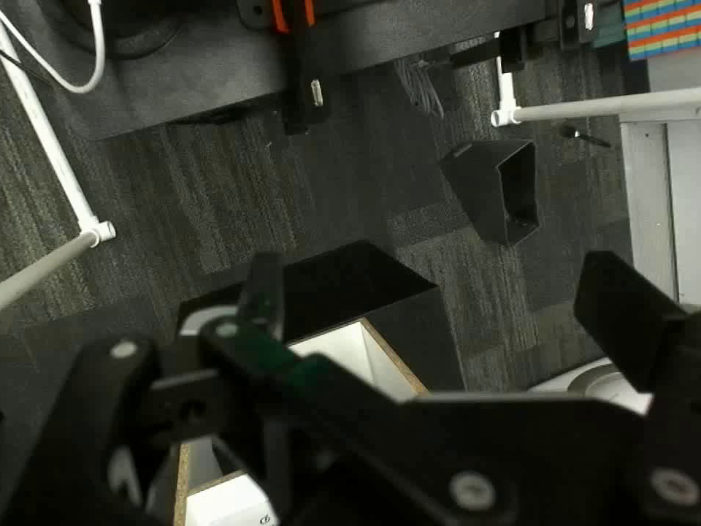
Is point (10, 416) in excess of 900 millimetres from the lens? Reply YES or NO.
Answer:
YES
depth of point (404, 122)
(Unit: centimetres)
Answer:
Approximately 146.0 centimetres.
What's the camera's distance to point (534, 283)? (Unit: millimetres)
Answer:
Approximately 1689 millimetres.
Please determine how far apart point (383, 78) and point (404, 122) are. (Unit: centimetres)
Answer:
Straight line: 12.8 centimetres.
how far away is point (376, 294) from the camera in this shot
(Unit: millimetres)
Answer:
About 1068 millimetres.
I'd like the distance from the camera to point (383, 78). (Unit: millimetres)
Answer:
Around 1422 millimetres.
